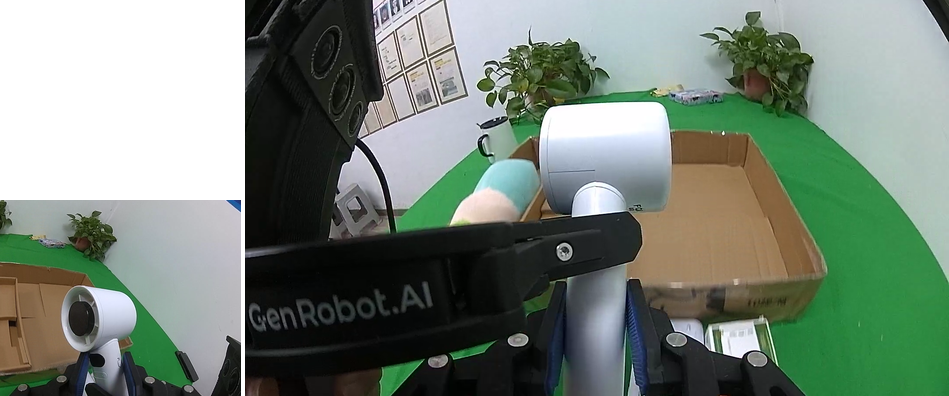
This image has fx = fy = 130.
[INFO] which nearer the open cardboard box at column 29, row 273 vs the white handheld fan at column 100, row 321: The white handheld fan.
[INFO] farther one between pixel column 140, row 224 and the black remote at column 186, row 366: Pixel column 140, row 224.
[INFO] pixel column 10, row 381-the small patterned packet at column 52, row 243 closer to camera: Pixel column 10, row 381.
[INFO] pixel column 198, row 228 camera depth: 0.586 meters.
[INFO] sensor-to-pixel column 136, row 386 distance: 0.067 meters.
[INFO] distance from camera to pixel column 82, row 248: 1.067 meters.
